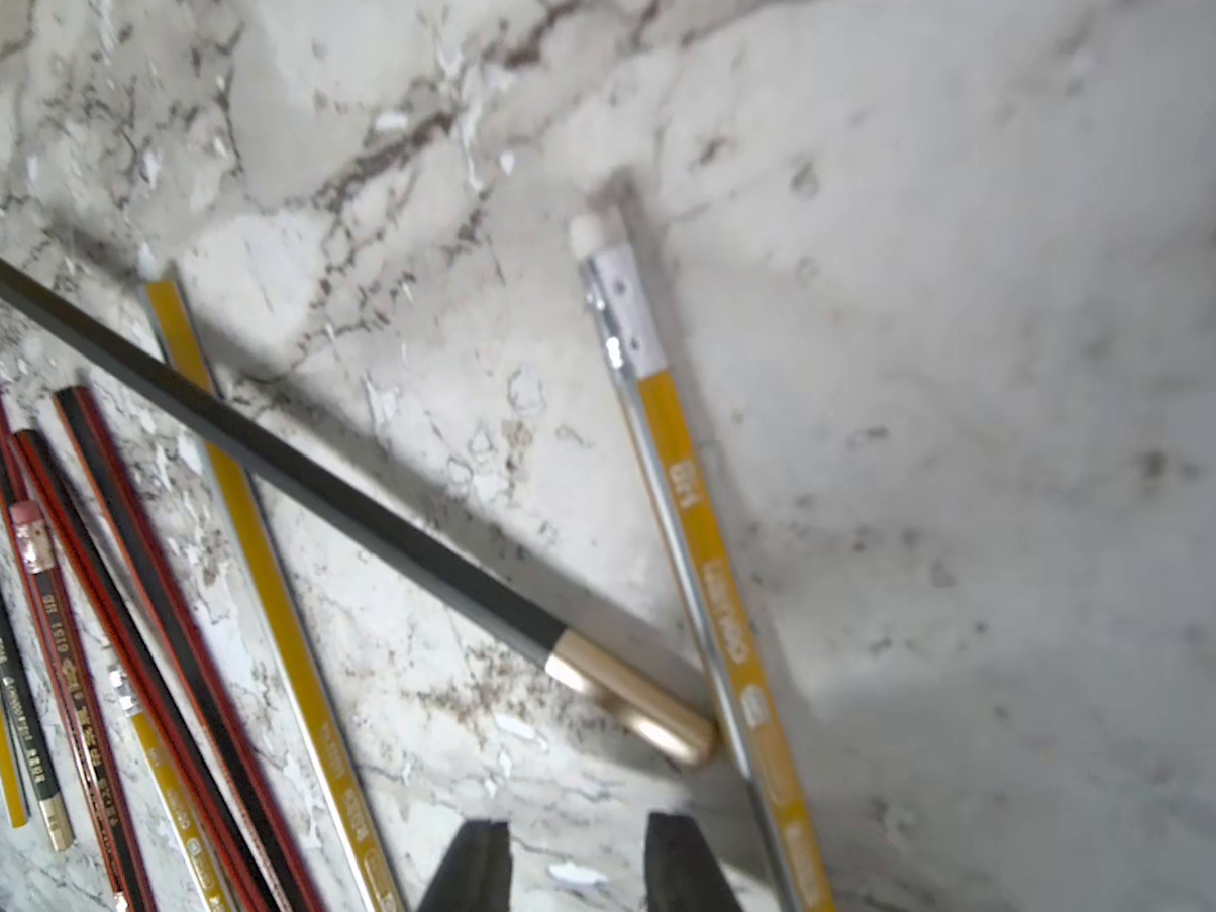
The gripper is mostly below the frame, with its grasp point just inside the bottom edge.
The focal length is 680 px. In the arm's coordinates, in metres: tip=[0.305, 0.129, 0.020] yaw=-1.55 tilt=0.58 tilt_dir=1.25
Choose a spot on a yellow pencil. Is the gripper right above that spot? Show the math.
Yellow pencil: pixel (716, 598)
Where the gripper would land: (613, 796)
Error right in the image ≈ 0.016 m
Error up in the image ≈ 0.038 m
Image right, in the arm's axes = (cos(yaw), sin(yaw)) = (cos(-1.55), sin(-1.55)) = (0.021, -1.000)
Image up, in the arm's axes = (-sin(yaw), cos(yaw)) = (1.000, 0.021)
Move = error right × image right + error up × image up = 0.016 × (0.021, -1.000) + 0.038 × (1.000, 0.021) = (0.038, -0.015) m
New position = tip + move = (0.305, 0.129) + (0.038, -0.015) = (0.343, 0.114) m
Distance to move = √(0.038² + (-0.015)²) = 0.041 m
Lined up (within 0.02 m)? 0.041 ≥ 0.02, so no
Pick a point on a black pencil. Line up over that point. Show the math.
Black pencil: pixel (265, 462)
Where the gripper would land: (613, 796)
Error right in the image ≈ -0.065 m
Error up in the image ≈ 0.044 m
Image right, in the arm's axes = (cos(yaw), sin(yaw)) = (cos(-1.55), sin(-1.55)) = (0.021, -1.000)
Image up, in the arm's axes = (-sin(yaw), cos(yaw)) = (1.000, 0.021)
Move = error right × image right + error up × image up = -0.065 × (0.021, -1.000) + 0.044 × (1.000, 0.021) = (0.043, 0.066) m
New position = tip + move = (0.305, 0.129) + (0.043, 0.066) = (0.348, 0.195) m
Distance to move = √(0.043² + 0.066²) = 0.079 m
Lined up before the move (within 0.02 m)? 0.079 ≥ 0.02, so no
